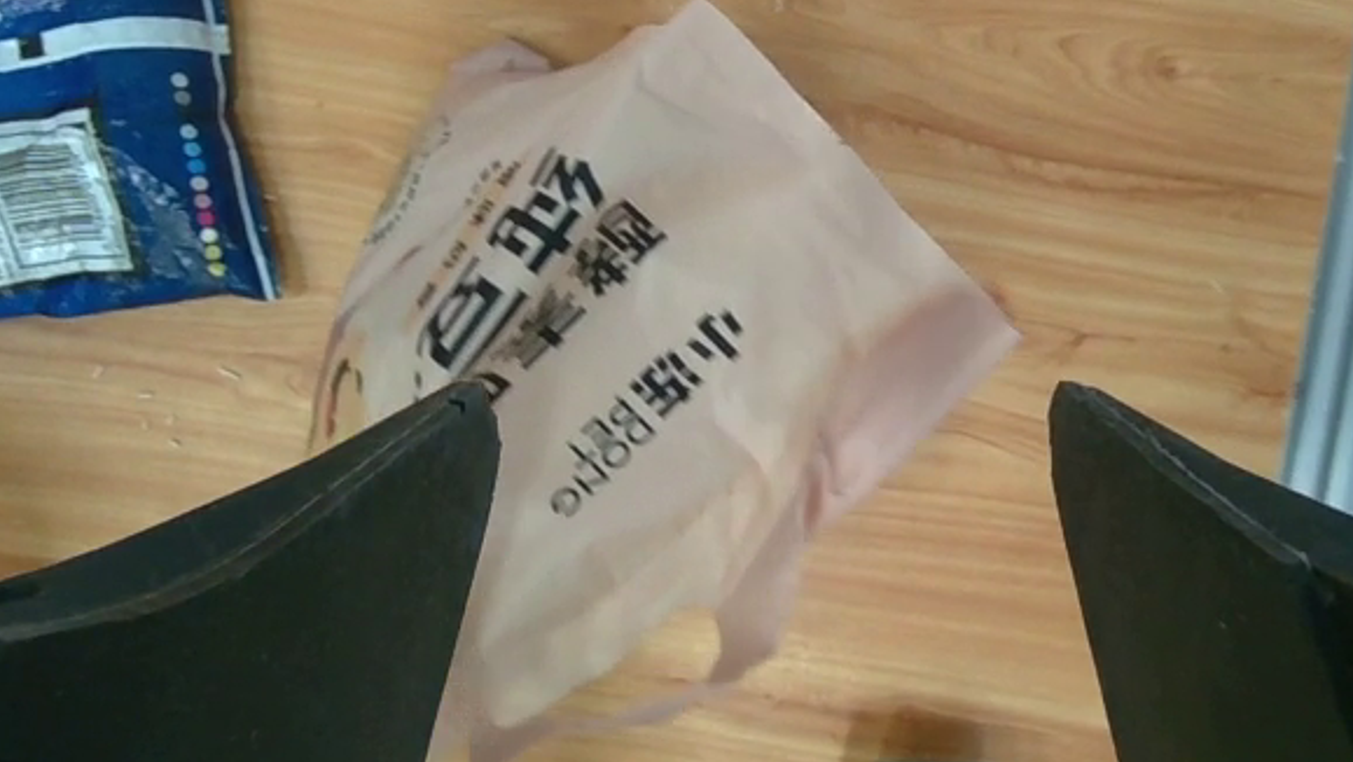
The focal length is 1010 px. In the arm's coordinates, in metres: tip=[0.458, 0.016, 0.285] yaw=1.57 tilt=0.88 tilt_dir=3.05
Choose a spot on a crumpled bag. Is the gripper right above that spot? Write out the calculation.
Crumpled bag: pixel (685, 361)
Going straight down, the gripper lands at: (710, 355)
Offset right in the picture ~ -0.007 m
Offset up in the picture ~ -0.002 m
Picture right, in the arm's axes = (cos(yaw), sin(yaw)) = (cos(1.57), sin(1.57)) = (0.001, 1.000)
Picture up, in the arm's axes = (-sin(yaw), cos(yaw)) = (-1.000, 0.001)
Move = offset right * picture right + offset up * picture up = -0.007 * (0.001, 1.000) + (-0.002) * (-1.000, 0.001) = (0.002, -0.007) m
Goal = tip + move = (0.458, 0.016) + (0.002, -0.007) = (0.460, 0.009) m
Length of the move = sqrt(0.002**2 + (-0.007)**2) = 0.007 m
Lined up (within 0.02 m)? 0.007 < 0.02, so yes
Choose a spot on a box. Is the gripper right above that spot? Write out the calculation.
Box: pixel (5, 80)
Going straight down, the gripper lands at: (710, 355)
Offset right in the picture ~ -0.246 m
Offset up in the picture ~ 0.093 m
Picture right, in the arm's axes = (cos(yaw), sin(yaw)) = (cos(1.57), sin(1.57)) = (0.001, 1.000)
Picture up, in the arm's axes = (-sin(yaw), cos(yaw)) = (-1.000, 0.001)
Move = offset right * picture right + offset up * picture up = -0.246 * (0.001, 1.000) + 0.093 * (-1.000, 0.001) = (-0.093, -0.246) m
Goal = tip + move = (0.458, 0.016) + (-0.093, -0.246) = (0.365, -0.230) m
Length of the move = sqrt((-0.093)**2 + (-0.246)**2) = 0.263 m
Lined up (within 0.02 m)? 0.263 >= 0.02, so no
